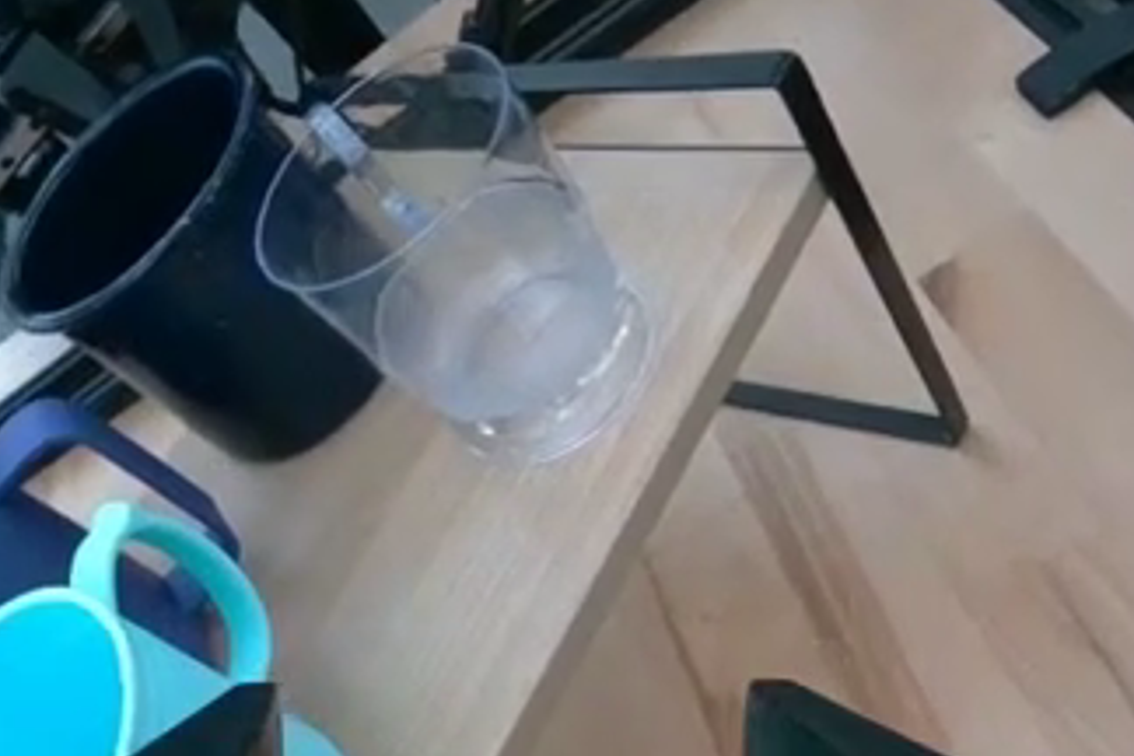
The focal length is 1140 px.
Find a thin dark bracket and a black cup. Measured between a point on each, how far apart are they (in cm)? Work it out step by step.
Thin dark bracket: at (761, 71), depth ~ 27.7 cm
Black cup: at (138, 281), depth ~ 30.2 cm
Gap in the image plane ~ 16.6 cm
Depth gap = 30.2 - 27.7 = 2.5 cm
Total distance = sqrt(gap in the image plane**2 + depth gap**2) = sqrt(16.6**2 + 2.5**2) = 16.8 cm
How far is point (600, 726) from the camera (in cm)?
42.9
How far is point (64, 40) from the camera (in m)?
0.41
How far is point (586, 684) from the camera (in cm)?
44.1
